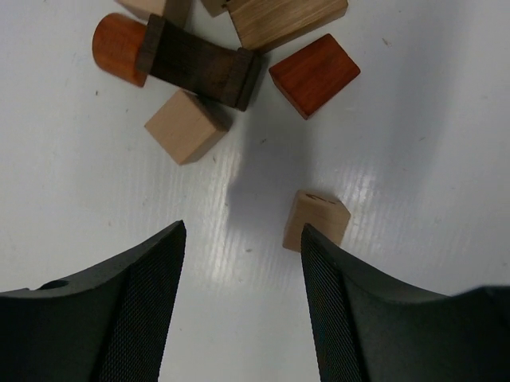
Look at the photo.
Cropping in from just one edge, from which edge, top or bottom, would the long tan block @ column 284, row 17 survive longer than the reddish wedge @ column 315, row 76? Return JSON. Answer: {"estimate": "bottom"}
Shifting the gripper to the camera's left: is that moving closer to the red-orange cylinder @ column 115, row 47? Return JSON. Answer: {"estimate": "yes"}
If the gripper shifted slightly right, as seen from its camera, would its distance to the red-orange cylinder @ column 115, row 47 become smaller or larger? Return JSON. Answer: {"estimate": "larger"}
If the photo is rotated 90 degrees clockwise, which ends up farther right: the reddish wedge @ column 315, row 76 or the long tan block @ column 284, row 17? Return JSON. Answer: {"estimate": "the long tan block"}
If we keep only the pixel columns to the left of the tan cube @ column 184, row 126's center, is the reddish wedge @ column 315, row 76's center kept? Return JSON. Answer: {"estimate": "no"}
